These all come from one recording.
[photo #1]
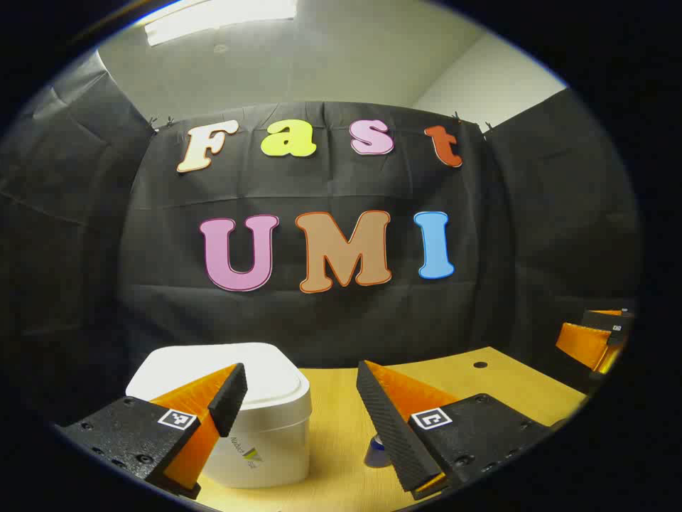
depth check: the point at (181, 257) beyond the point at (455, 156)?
No.
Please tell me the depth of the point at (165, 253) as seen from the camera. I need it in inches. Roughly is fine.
The camera is 26 inches from the point at (165, 253).
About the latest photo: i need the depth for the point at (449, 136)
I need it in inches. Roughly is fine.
Roughly 34 inches.
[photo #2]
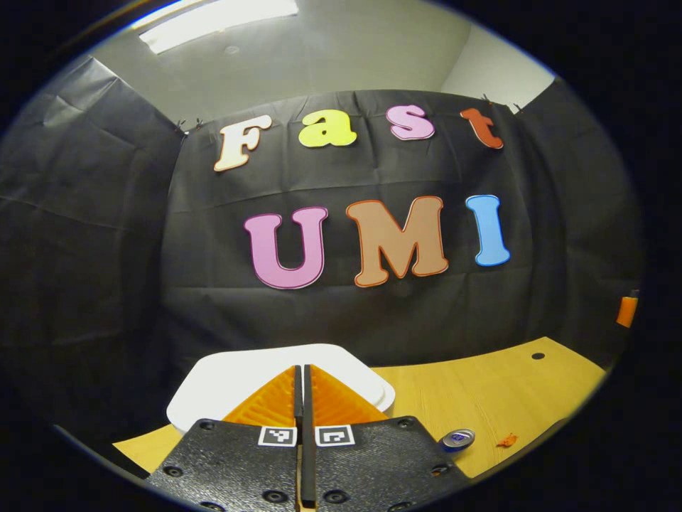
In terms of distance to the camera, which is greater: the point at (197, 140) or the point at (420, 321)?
The point at (197, 140) is deeper.
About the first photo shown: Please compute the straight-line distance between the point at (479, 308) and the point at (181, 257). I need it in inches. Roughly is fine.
roughly 47 inches
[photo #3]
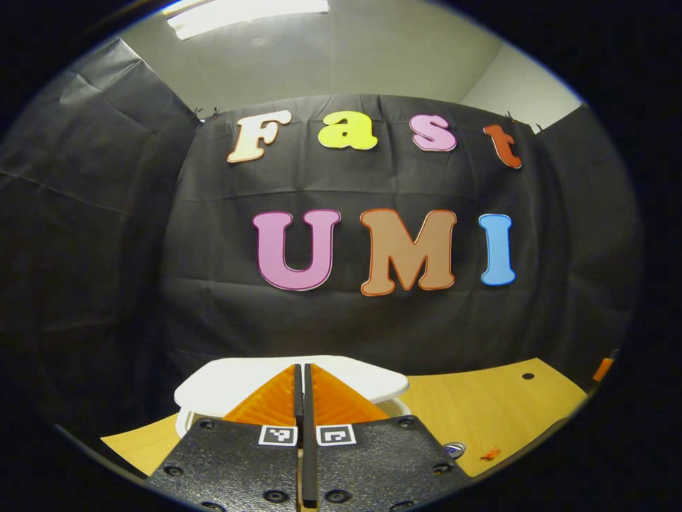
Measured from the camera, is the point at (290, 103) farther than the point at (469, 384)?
Yes.
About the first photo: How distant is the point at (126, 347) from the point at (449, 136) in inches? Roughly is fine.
It comes to 74 inches.
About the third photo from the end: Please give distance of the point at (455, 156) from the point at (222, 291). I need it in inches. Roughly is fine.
I get 46 inches.
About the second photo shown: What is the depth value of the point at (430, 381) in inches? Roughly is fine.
The depth is 20 inches.
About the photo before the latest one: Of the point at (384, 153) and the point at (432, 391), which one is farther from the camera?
My answer is the point at (384, 153).
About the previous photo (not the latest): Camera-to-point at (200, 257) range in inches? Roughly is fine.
30 inches, roughly.
